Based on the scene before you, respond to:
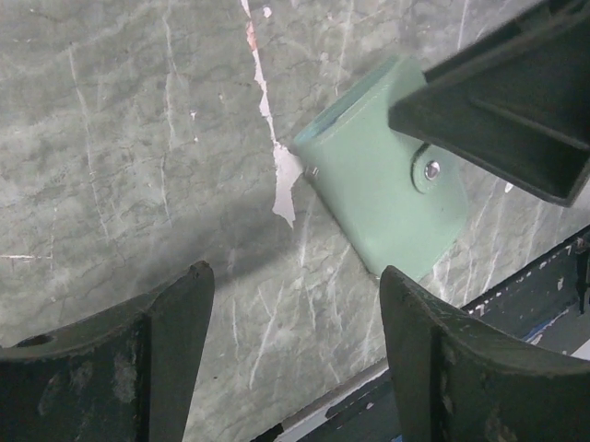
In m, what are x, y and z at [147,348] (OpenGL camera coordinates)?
(-0.033, -0.029, -0.090)

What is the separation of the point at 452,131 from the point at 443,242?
83 millimetres

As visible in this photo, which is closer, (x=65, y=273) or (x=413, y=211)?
(x=65, y=273)

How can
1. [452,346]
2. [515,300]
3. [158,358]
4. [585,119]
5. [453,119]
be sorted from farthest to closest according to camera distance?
[515,300] > [453,119] > [585,119] > [158,358] > [452,346]

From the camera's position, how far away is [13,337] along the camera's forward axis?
5.56 inches

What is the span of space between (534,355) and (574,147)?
108mm

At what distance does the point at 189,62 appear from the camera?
0.497ft

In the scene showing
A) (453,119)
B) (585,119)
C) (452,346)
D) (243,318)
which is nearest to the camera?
(452,346)

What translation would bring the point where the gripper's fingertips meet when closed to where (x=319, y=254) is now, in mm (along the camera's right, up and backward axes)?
(12, 1, -51)

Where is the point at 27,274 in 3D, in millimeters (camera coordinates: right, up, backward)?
(-92, -19, -140)

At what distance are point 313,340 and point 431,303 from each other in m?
0.120

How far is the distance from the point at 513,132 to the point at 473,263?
139 millimetres

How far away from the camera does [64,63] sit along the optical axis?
133mm

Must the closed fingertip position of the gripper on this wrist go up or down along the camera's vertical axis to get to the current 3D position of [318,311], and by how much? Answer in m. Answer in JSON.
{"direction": "down", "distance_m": 0.029}

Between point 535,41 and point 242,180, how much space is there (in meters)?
0.120

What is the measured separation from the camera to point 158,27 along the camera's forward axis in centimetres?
14.4

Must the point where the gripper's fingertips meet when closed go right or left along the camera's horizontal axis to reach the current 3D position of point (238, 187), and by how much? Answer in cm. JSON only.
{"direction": "left", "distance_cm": 2.5}

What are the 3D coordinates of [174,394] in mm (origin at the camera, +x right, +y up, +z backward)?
(-32, -47, -108)

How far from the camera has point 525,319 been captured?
318 millimetres

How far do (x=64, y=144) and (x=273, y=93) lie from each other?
0.268 ft

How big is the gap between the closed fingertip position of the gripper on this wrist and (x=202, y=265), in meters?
0.034

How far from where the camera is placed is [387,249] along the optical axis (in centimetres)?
20.8

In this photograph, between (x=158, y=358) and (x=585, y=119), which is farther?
(x=585, y=119)

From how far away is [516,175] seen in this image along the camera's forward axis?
154 millimetres

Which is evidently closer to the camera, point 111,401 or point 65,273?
point 111,401

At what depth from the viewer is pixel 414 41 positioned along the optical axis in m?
0.203

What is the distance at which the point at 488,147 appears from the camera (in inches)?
6.33
